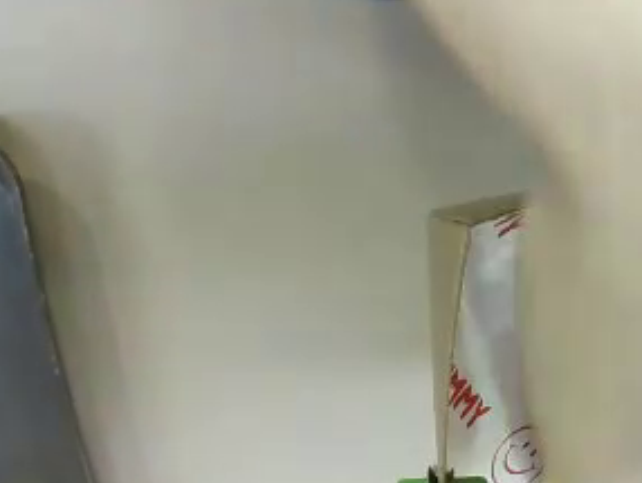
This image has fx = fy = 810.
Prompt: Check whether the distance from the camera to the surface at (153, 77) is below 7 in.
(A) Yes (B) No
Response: (B) No

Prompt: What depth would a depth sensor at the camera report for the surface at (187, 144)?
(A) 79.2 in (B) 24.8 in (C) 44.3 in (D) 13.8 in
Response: (D) 13.8 in

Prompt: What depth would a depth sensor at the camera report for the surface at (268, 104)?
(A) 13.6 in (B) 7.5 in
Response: (A) 13.6 in

